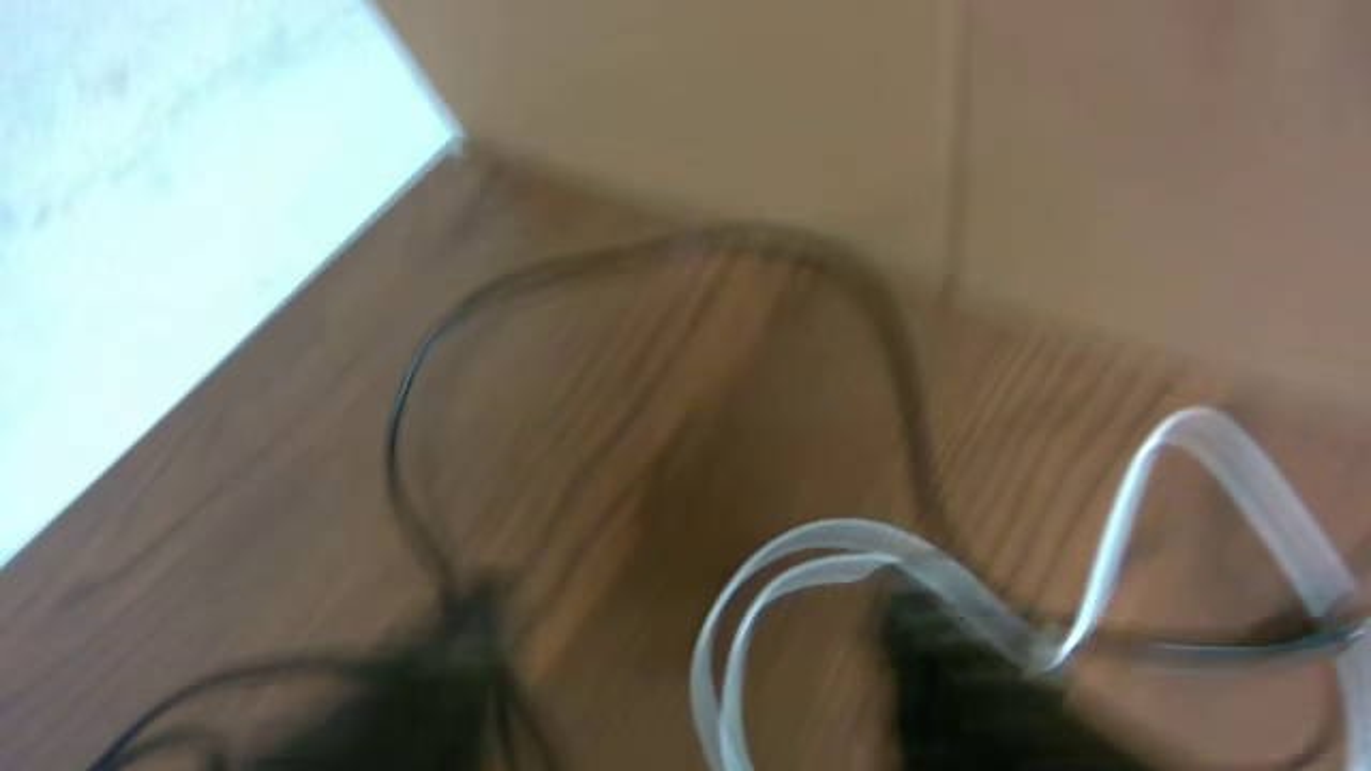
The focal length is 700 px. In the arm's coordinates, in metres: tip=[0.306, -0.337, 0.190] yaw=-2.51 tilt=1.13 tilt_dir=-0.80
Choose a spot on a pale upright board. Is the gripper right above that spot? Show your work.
Pale upright board: at (860, 108)
Going straight down, the gripper lands: below the picture
Offset right in the picture ~ 0.055 m
Offset up in the picture ~ 0.236 m
Picture right, in the arm's axes = (cos(yaw), sin(yaw)) = (cos(-2.51), sin(-2.51)) = (-0.807, -0.590)
Picture up, in the arm's axes = (-sin(yaw), cos(yaw)) = (0.590, -0.807)
Move = offset right * picture right + offset up * picture up = 0.055 * (-0.807, -0.590) + 0.236 * (0.590, -0.807) = (0.095, -0.223) m
Goal = tip + move = (0.306, -0.337) + (0.095, -0.223) = (0.401, -0.560) m
Length of the move = sqrt(0.095**2 + (-0.223)**2) = 0.242 m
Lined up (within 0.02 m)? 0.242 >= 0.02, so no
